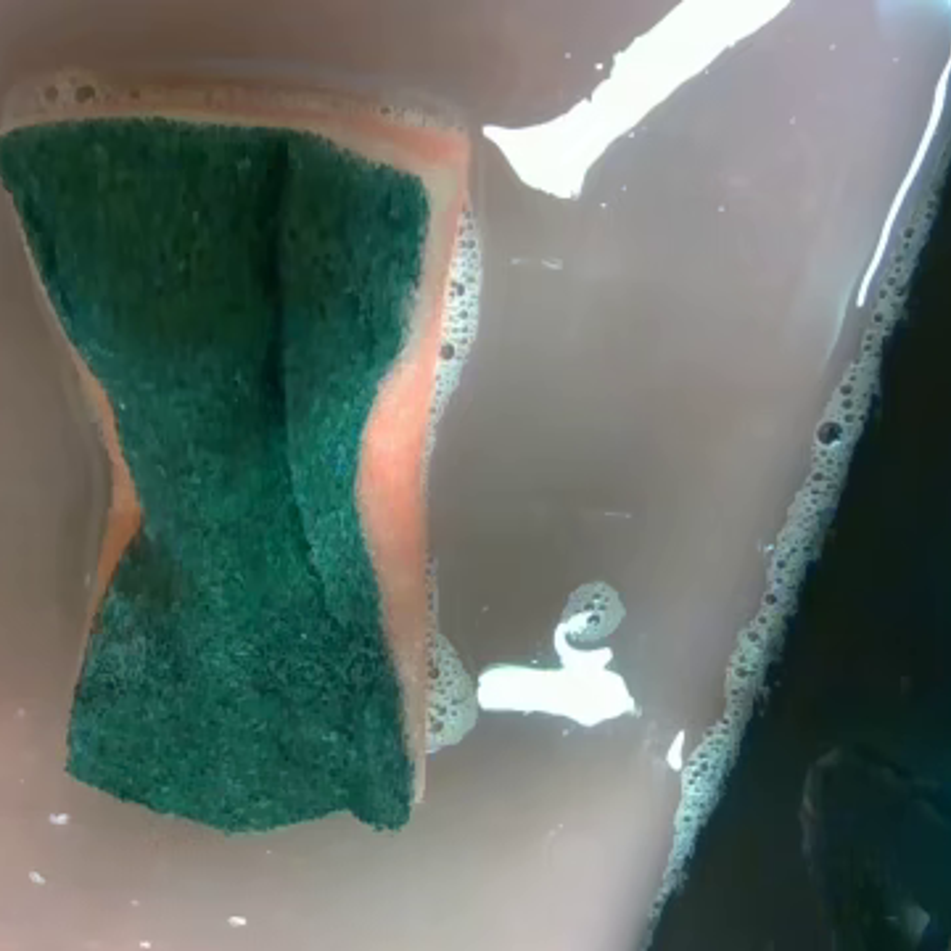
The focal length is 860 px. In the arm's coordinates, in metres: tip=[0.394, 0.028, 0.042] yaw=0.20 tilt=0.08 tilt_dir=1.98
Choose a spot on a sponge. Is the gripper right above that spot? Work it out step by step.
Sponge: pixel (239, 210)
Going straight down, the gripper lands at: (391, 696)
Gap right in the image ≈ -0.017 m
Gap up in the image ≈ 0.059 m
Image right, in the arm's axes = (cos(yaw), sin(yaw)) = (cos(0.20), sin(0.20)) = (0.980, 0.199)
Image up, in the arm's axes = (-sin(yaw), cos(yaw)) = (-0.199, 0.980)
Move = gap right * image right + gap up * image up = -0.017 * (0.980, 0.199) + 0.059 * (-0.199, 0.980) = (-0.028, 0.054) m
New position = tip + move = (0.394, 0.028) + (-0.028, 0.054) = (0.366, 0.082) m
Distance to move = sqrt((-0.028)^2 + 0.054^2) = 0.061 m
Lined up (within 0.02 m)? 0.061 >= 0.02, so no
